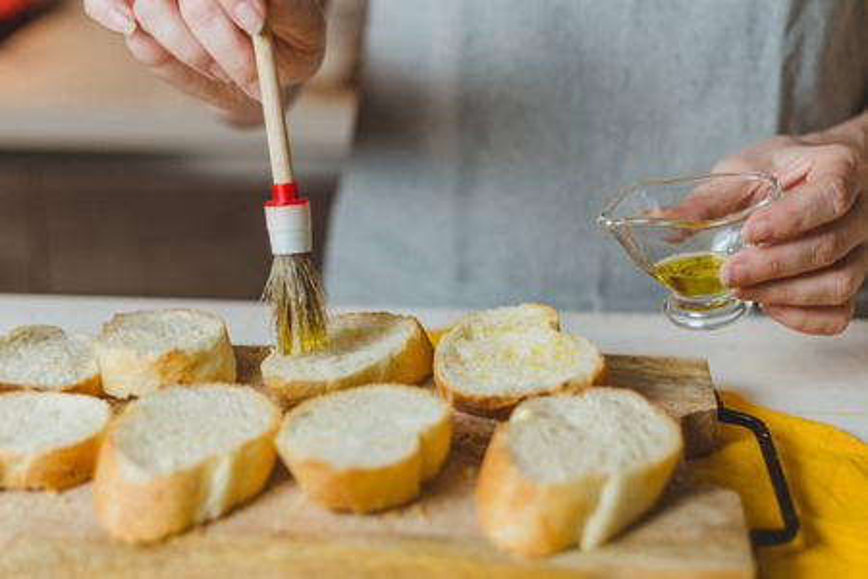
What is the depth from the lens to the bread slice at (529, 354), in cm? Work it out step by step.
Edges: (441, 392), (587, 339)
Real size across the line of sight ≈ 7.1 cm
Size in the image = √((587 − 441)² + (392 − 339)²) = 155 px
Focal length ≈ 1620 px
Distance = focal length × real size / size in the image = 1620 × 7.1 / 155 = 74.2 cm
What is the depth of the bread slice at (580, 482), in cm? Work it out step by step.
Edges: (480, 470), (674, 470)
Real size across the line of sight ≈ 7.7 cm
Size in the image = 674 − 480 = 194 px
Distance = focal length × real size / size in the image = 1620 × 7.7 / 194 = 64.3 cm
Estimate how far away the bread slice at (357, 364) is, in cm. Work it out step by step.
Edges: (260, 372), (430, 341)
Real size across the line of sight ≈ 8.0 cm
Size in the image = √((430 − 260)² + (372 − 341)²) = 173 px
Distance = focal length × real size / size in the image = 1620 × 8.0 / 173 = 74.9 cm
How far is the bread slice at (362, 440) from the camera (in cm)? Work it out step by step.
Edges: (274, 441), (451, 441)
Real size across the line of sight ≈ 7.2 cm
Size in the image = 451 − 274 = 177 px
Distance = focal length × real size / size in the image = 1620 × 7.2 / 177 = 65.9 cm
